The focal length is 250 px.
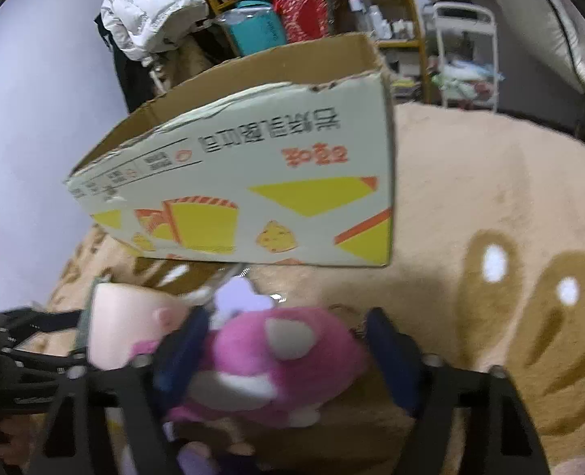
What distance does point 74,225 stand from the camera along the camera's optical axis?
0.813 m

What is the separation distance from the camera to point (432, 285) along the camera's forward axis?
130mm

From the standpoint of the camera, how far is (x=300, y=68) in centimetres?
17.7

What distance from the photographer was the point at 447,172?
0.181 metres

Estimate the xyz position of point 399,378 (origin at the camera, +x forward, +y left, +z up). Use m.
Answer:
(0.070, -0.037, -0.048)

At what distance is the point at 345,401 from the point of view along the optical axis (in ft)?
0.350

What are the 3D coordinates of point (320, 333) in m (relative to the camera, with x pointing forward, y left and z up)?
(0.086, -0.010, -0.035)

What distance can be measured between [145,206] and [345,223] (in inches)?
4.81

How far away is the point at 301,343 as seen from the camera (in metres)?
0.082

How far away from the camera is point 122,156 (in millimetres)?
104

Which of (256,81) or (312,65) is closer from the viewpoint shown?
(312,65)

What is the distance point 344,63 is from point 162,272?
0.240 meters

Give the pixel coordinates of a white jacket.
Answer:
[147, 12]

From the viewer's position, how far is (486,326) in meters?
0.101

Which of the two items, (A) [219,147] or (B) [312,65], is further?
(B) [312,65]

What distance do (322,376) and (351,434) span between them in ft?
0.166

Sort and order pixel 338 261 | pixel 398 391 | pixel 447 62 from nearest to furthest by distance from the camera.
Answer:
pixel 398 391, pixel 338 261, pixel 447 62

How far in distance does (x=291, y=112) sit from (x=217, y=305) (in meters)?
0.124

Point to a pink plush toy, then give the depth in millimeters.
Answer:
[284, 357], 82 millimeters

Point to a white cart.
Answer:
(467, 57)
